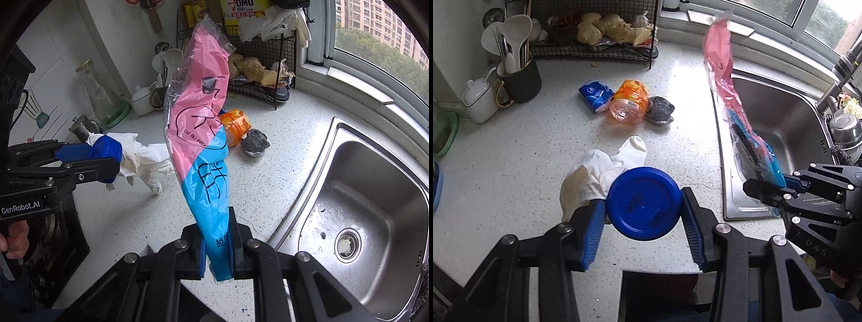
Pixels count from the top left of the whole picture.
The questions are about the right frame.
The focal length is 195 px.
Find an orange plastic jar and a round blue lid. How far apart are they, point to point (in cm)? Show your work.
Orange plastic jar: pixel (628, 107), depth ≈ 30.1 cm
Round blue lid: pixel (644, 202), depth ≈ 9.6 cm
Gap across the image ≈ 8.6 cm
Depth gap = 30.1 − 9.6 = 20.5 cm
Total distance = √(gap across the image² + depth gap²) = √(8.6² + 20.5²) = 22.2 cm
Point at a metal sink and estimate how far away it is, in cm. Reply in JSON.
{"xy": [777, 120], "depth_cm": 56.6}
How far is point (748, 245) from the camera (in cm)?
6.5
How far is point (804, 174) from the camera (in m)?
0.131
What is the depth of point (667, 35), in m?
0.483
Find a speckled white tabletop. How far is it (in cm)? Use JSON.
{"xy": [518, 155], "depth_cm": 29.3}
